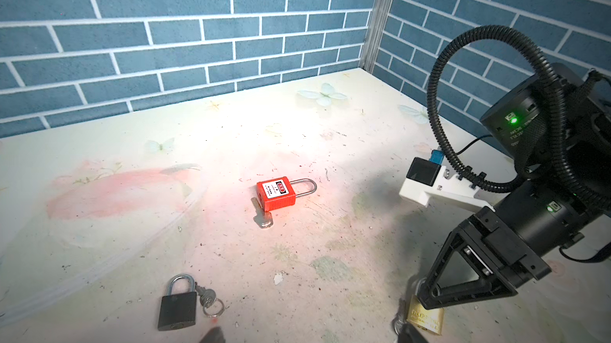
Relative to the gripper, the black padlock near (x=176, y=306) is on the left.
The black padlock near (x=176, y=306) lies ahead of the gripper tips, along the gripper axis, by 4.7 in.
